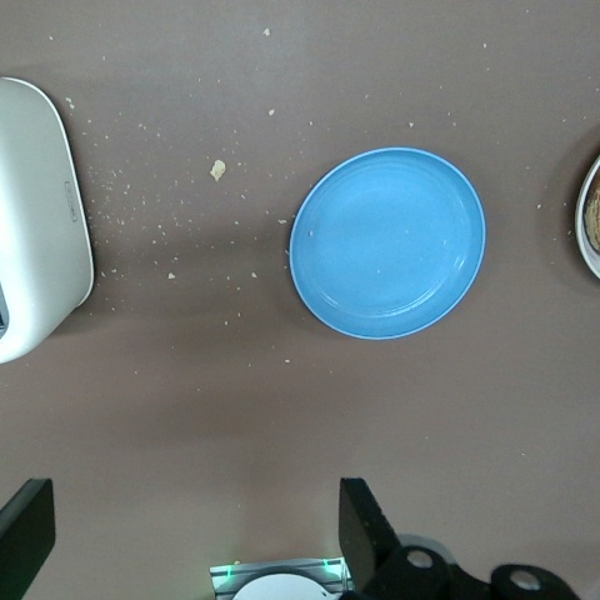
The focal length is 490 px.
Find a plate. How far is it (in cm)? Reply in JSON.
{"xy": [388, 244], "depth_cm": 50.6}
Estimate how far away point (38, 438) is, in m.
0.595
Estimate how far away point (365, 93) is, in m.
0.461
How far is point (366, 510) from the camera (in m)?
0.126
